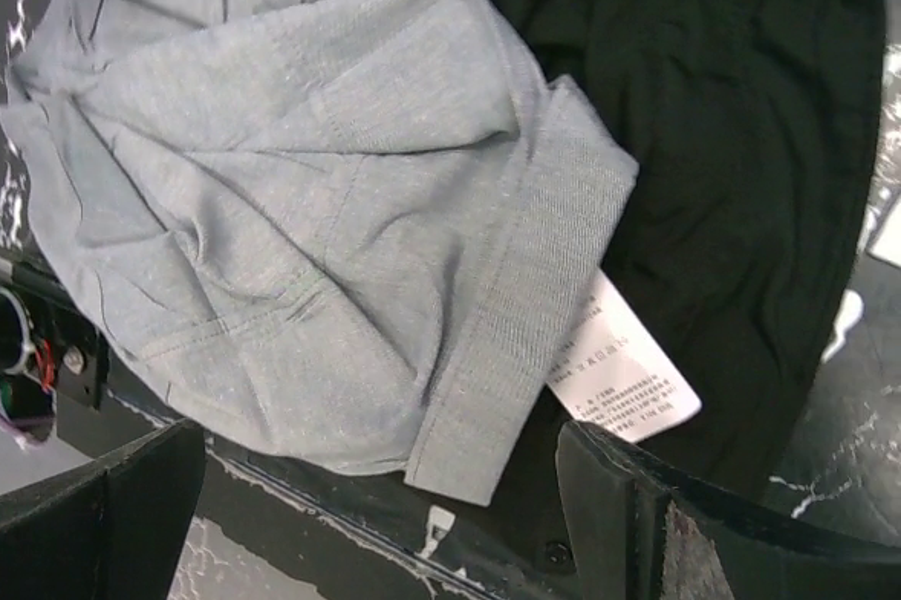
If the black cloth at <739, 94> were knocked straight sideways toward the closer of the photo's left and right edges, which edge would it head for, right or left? Right.
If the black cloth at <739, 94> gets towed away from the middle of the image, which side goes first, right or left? Right.
